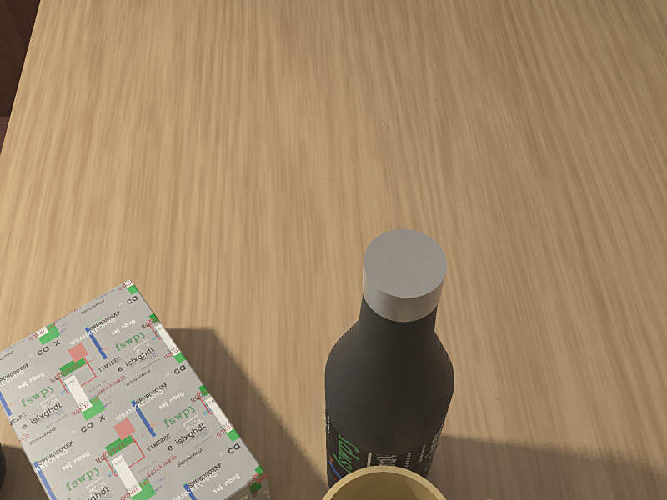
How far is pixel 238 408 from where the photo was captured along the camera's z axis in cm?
48.2

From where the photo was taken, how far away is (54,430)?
1.335 ft

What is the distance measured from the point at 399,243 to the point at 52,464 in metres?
0.242

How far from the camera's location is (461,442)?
0.469 metres

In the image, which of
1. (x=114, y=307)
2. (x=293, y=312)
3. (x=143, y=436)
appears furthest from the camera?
(x=293, y=312)

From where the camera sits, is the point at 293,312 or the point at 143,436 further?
the point at 293,312

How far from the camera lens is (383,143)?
61.6cm

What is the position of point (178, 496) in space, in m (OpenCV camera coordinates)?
(-0.081, 0.128, 0.386)

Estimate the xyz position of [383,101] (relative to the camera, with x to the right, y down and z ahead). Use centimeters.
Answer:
(4.4, -12.9, 64.4)

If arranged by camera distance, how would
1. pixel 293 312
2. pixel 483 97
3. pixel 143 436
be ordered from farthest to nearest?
pixel 483 97, pixel 293 312, pixel 143 436

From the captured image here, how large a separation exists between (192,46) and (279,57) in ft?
0.271

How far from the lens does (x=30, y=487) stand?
0.453 meters

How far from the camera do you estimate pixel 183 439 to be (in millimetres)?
404

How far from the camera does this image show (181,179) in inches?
23.37

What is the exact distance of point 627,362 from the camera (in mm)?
501

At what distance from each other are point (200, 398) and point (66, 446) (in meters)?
0.075

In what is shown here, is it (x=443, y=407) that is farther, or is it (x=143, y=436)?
(x=143, y=436)

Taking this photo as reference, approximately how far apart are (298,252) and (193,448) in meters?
0.191

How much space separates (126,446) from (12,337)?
0.161 meters

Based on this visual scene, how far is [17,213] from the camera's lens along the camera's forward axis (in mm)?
574

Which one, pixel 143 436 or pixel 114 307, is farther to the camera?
pixel 114 307

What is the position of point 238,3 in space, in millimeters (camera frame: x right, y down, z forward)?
(-92, -239, 722)

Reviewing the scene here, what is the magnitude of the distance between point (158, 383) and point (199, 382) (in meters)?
0.023
